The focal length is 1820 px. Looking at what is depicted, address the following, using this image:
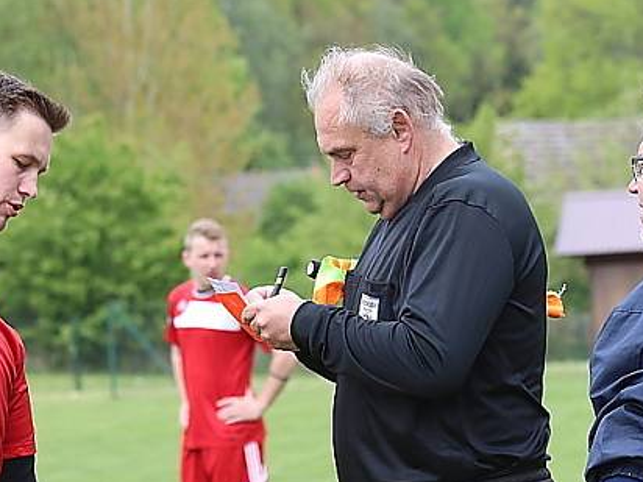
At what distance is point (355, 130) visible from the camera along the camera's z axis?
5035mm

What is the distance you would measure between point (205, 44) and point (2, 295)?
697 inches

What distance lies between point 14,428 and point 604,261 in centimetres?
4430

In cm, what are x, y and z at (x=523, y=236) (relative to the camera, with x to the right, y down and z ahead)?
(55, -1, 493)

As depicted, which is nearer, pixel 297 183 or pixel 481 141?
pixel 481 141

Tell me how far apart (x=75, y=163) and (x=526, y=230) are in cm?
4193

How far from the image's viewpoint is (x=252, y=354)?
10.8 meters

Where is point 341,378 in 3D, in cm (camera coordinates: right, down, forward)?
(5, 38, 502)

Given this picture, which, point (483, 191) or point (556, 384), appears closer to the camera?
point (483, 191)

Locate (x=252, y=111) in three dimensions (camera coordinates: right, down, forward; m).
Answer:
(-2.42, -4.51, 63.50)

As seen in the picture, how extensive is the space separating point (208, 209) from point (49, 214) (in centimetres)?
1531

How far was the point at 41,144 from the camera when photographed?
4979 millimetres

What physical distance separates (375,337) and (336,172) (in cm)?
58

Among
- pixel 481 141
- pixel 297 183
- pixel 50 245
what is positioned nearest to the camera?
pixel 50 245

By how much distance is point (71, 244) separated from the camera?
45782 mm

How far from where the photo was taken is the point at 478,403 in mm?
4904

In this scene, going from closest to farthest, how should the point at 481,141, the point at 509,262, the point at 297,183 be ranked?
the point at 509,262 → the point at 481,141 → the point at 297,183

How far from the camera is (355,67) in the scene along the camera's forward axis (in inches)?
199

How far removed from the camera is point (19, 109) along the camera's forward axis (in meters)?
4.93

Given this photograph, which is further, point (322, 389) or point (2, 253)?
point (2, 253)

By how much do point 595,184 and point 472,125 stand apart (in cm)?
478

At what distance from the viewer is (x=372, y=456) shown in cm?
498

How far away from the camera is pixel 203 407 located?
34.5 ft
